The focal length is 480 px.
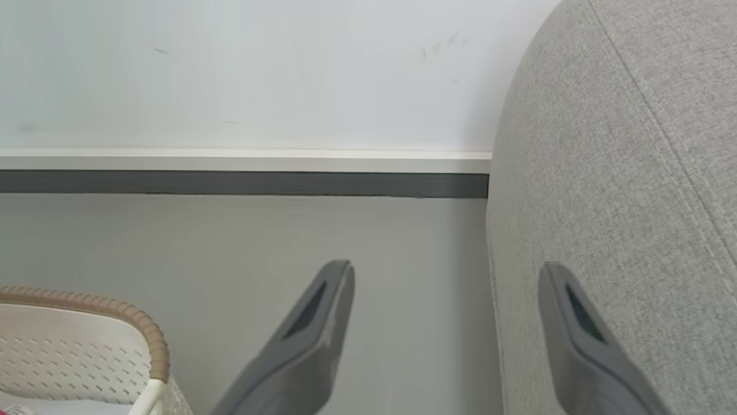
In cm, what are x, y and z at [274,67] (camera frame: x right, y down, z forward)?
(-9.5, -14.4, 52.1)

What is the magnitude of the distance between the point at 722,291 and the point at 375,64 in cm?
43.1

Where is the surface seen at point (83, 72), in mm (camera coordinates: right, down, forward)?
(-296, -140, 552)

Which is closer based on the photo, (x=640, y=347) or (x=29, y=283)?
(x=640, y=347)

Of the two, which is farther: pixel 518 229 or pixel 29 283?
pixel 29 283

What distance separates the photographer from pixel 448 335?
1.523ft

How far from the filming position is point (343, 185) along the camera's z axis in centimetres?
61.4

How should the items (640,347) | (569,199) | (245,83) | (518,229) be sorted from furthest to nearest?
(245,83)
(518,229)
(569,199)
(640,347)

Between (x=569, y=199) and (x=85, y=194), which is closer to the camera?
(x=569, y=199)

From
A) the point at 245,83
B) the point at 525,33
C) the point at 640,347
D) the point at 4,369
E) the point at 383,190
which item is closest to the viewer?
the point at 640,347

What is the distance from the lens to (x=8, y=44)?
1.763ft

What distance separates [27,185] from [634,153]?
0.718 m

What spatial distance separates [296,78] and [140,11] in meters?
0.151

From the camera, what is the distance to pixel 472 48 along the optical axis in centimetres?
47.7

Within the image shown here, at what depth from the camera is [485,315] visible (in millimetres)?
478

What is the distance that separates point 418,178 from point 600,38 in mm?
366

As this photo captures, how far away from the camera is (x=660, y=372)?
12.5cm

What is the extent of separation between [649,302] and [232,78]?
488 mm

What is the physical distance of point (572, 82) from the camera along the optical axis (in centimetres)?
23.5

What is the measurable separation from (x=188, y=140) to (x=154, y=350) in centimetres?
33.6

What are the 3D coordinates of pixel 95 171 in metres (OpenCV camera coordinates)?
(-0.333, -0.042, 0.641)

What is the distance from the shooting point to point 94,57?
0.537 m

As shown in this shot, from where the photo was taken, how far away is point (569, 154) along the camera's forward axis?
0.705ft
